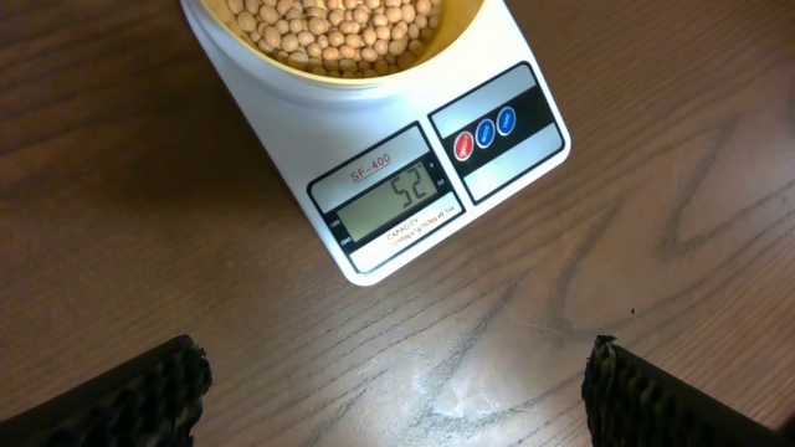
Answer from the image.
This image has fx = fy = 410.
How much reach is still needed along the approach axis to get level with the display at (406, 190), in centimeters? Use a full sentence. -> Ignoring sideways offset, the display at (406, 190) is ahead of the fingertips along the tool axis by 12.7 centimeters.
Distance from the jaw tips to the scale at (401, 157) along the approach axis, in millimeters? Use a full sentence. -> The forward distance from the fingertips along the gripper's pointing direction to the scale at (401, 157) is 133 millimeters.
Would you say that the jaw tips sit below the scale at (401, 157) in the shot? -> Yes.
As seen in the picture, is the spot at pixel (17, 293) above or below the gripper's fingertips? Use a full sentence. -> In the picture, the spot at pixel (17, 293) is above the gripper's fingertips.
